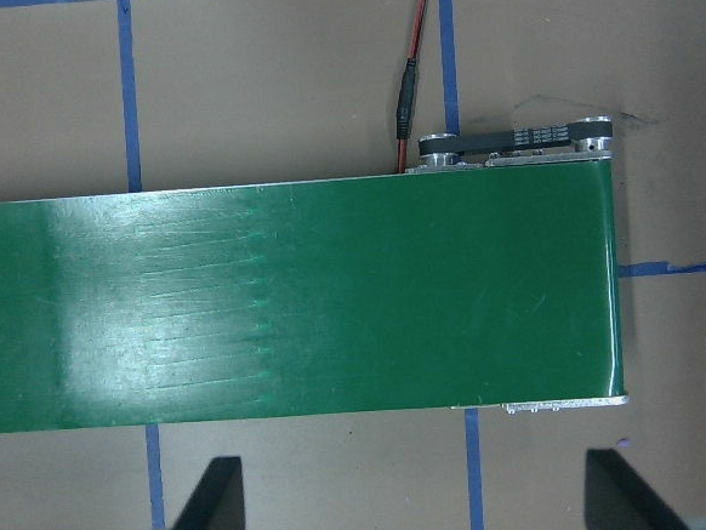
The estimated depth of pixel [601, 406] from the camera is 41.8 cm.
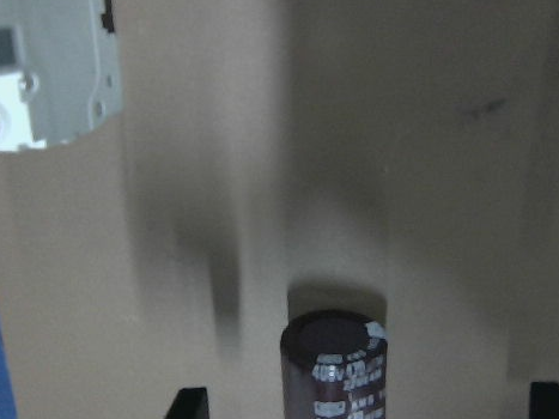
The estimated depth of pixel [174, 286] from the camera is 17.3 cm.
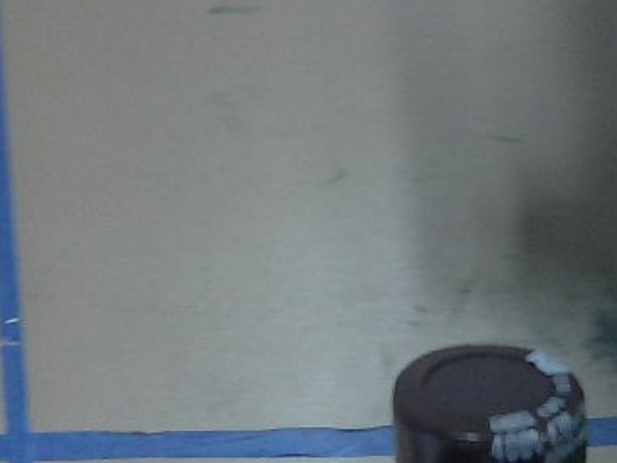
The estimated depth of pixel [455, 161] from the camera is 27.9 cm.
